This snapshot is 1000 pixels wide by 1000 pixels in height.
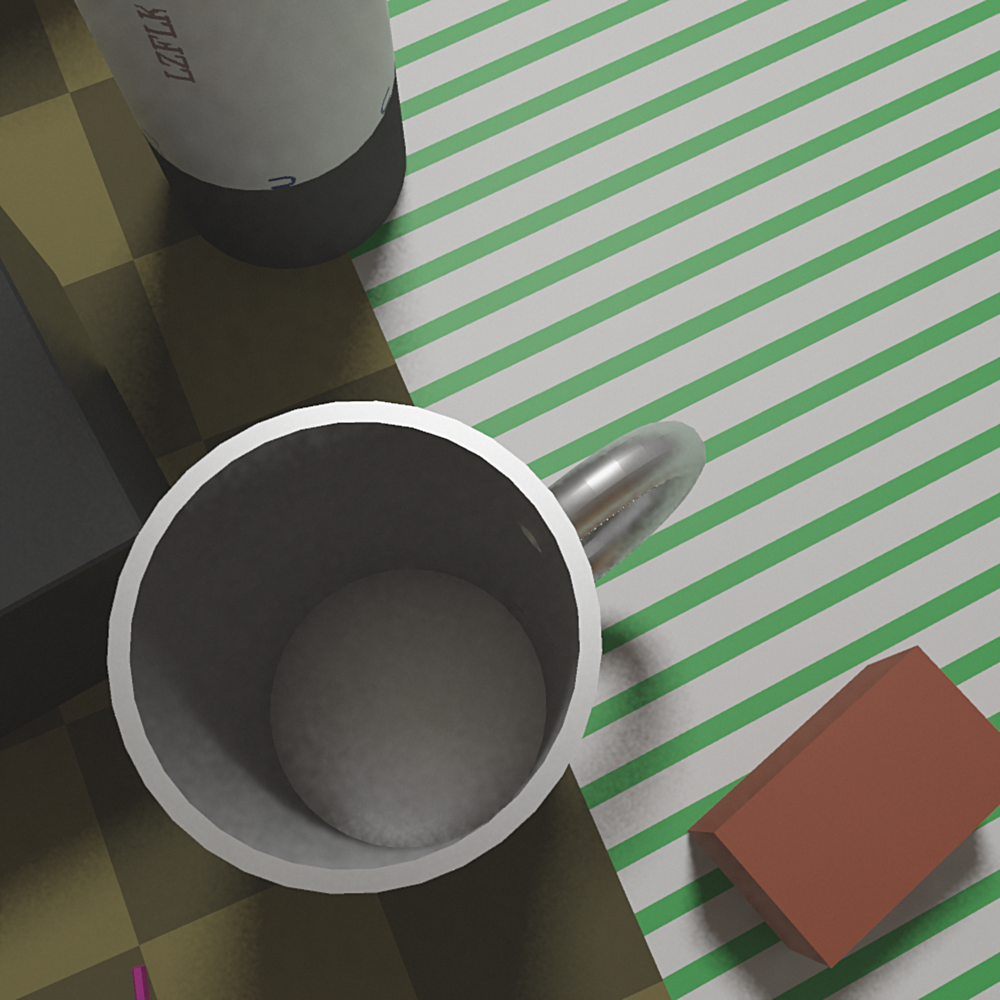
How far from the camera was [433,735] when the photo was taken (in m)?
0.273

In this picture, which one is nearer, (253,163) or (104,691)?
(253,163)

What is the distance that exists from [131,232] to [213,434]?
0.058 meters

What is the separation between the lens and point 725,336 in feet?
0.991

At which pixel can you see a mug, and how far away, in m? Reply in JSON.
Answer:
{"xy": [373, 636], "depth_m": 0.278}

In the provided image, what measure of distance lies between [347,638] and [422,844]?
49 mm

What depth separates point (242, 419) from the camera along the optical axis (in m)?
0.295

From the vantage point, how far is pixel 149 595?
0.575 ft

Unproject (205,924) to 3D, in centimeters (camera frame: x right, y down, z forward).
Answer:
(-6.4, 9.3, 26.6)

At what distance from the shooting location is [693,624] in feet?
0.931

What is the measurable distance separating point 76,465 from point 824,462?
17.2cm

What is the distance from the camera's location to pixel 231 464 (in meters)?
0.176

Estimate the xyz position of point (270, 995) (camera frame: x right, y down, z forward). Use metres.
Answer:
(-0.049, 0.107, 0.263)

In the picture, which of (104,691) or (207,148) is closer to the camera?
(207,148)

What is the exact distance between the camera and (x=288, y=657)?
10.90 inches

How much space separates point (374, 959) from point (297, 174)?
0.561 ft

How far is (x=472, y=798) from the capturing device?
26.9cm

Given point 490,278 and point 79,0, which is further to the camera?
point 490,278
